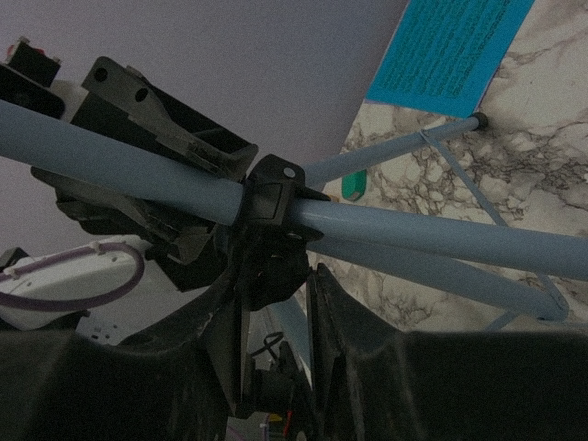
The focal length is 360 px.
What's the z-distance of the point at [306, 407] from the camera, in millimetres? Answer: 524 mm
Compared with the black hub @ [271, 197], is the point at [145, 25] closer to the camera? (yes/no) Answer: no
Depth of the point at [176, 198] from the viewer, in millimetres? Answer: 142 mm
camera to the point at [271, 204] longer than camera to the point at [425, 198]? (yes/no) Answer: no
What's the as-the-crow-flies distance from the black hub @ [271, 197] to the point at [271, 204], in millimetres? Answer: 4 mm
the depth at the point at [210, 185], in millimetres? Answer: 147 mm
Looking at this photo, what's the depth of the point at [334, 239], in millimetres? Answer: 163 mm
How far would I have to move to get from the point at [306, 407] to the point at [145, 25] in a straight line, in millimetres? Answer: 666 mm
